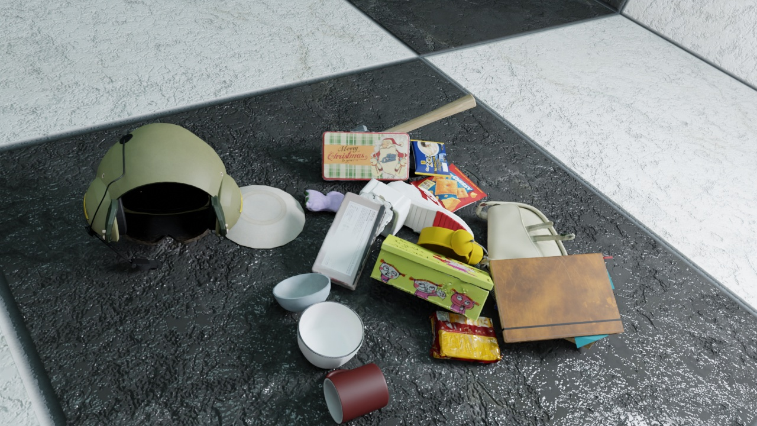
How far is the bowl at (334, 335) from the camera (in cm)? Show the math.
Edge pixels: (330, 301), (330, 369)
Actual span ≈ 11.8 cm
Apparent span = 369 - 301 = 68 px
Focal length ≈ 540 px
Depth = focal length · actual span / apparent span = 540 · 11.8 / 68 = 93.7 cm
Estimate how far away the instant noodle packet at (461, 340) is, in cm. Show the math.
Edge pixels: (430, 350), (501, 356)
Actual span ≈ 13.4 cm
Apparent span = √((501 - 430)² + (356 - 350)²) = 71 px
Depth = focal length · actual span / apparent span = 540 · 13.4 / 71 = 101.9 cm
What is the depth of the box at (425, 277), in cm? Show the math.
Edge pixels: (378, 255), (486, 299)
Actual span ≈ 22.7 cm
Apparent span = √((486 - 378)² + (299 - 255)²) = 117 px
Depth = focal length · actual span / apparent span = 540 · 22.7 / 117 = 104.8 cm
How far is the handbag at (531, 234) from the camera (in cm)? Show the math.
Edge pixels: (487, 241), (575, 234)
Actual span ≈ 19.2 cm
Apparent span = √((575 - 487)² + (241 - 234)²) = 88 px
Depth = focal length · actual span / apparent span = 540 · 19.2 / 88 = 117.8 cm
